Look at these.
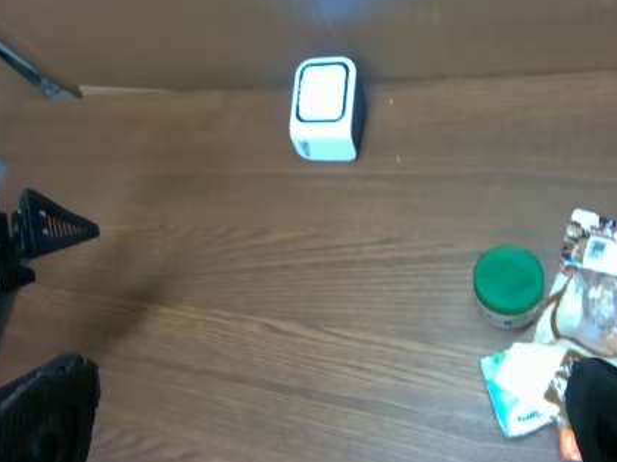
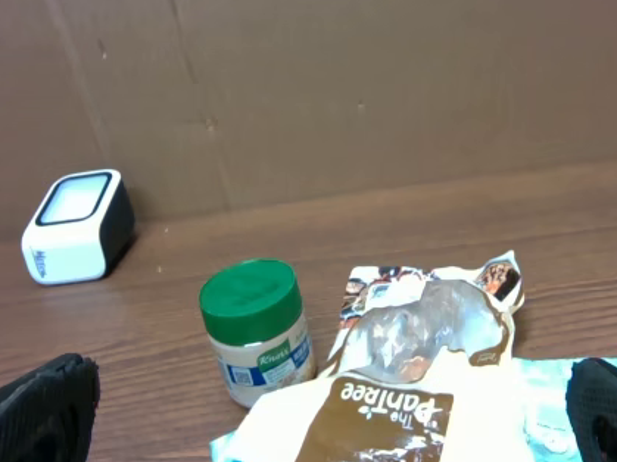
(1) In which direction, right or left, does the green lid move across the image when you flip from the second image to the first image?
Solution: Right
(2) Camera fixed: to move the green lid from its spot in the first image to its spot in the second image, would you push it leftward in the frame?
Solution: Yes
